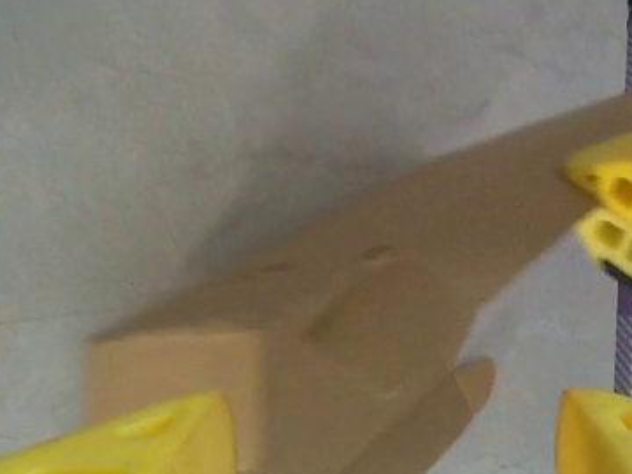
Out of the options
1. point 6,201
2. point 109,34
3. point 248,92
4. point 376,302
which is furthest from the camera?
point 248,92

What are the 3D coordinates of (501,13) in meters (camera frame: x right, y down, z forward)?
(0.158, -0.191, 0.561)

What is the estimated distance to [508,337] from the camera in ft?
1.838

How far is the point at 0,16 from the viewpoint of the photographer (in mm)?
315

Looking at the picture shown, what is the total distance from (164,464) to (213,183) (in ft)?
1.043

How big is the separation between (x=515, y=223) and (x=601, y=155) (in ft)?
0.162

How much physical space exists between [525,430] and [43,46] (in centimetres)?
46.1

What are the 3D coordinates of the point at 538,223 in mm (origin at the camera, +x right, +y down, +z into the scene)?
(77, -4, 234)

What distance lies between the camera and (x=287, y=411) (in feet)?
0.646

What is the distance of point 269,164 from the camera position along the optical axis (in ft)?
1.341

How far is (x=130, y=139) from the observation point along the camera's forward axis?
0.354 metres

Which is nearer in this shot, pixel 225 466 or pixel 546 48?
pixel 225 466

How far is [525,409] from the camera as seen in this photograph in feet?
1.880

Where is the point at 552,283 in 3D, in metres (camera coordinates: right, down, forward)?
(0.211, 0.042, 0.604)

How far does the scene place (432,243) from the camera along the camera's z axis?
223 millimetres

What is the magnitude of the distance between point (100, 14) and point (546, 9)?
42.8 centimetres

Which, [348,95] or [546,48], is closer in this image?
[348,95]

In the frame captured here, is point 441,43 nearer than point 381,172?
No

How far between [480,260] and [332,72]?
0.254m

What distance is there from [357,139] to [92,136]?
0.176m

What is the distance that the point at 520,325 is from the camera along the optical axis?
1.876 ft

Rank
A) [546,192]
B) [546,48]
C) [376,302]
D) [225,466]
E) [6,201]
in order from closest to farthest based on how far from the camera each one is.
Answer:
[225,466]
[376,302]
[546,192]
[6,201]
[546,48]

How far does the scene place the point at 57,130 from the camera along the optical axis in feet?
1.088
